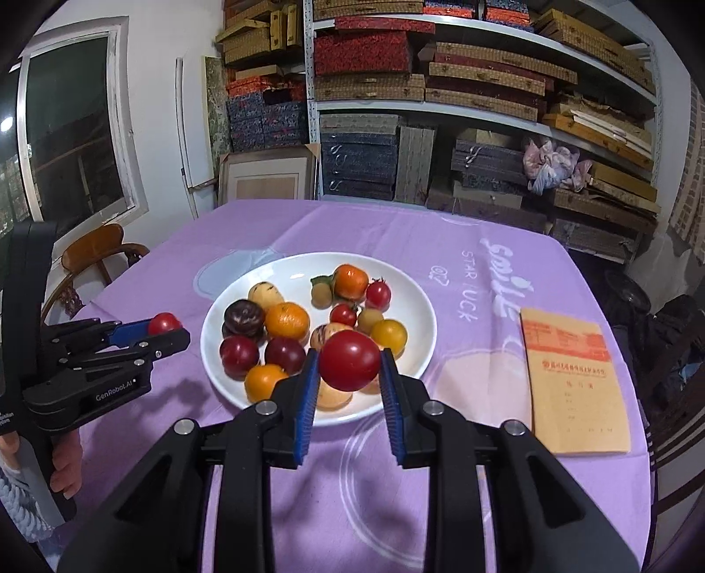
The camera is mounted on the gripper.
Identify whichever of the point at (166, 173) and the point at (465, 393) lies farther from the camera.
point at (166, 173)
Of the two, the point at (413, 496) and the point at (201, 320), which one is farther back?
point at (201, 320)
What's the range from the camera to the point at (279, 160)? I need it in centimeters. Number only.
126.9
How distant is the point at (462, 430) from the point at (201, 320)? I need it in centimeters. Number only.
35.7
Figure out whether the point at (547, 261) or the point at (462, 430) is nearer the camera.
point at (462, 430)
